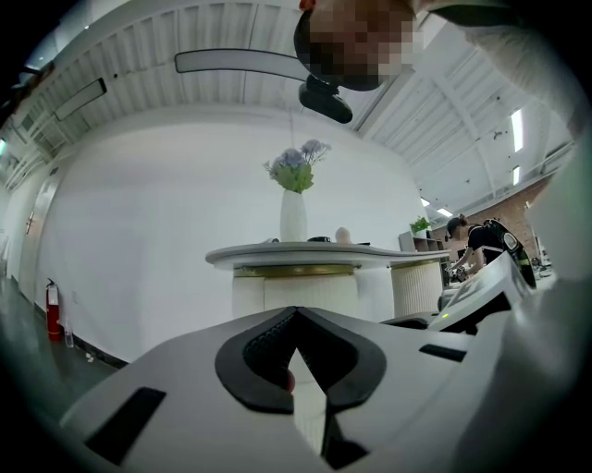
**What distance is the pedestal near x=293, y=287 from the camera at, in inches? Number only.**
11.0

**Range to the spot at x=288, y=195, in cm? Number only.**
38.1

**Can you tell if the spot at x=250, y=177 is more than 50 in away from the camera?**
No.

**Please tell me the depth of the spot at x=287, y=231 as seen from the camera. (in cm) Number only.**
34.8

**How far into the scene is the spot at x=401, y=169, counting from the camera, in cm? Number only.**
176.5

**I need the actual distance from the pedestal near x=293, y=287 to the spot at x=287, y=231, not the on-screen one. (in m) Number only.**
0.139

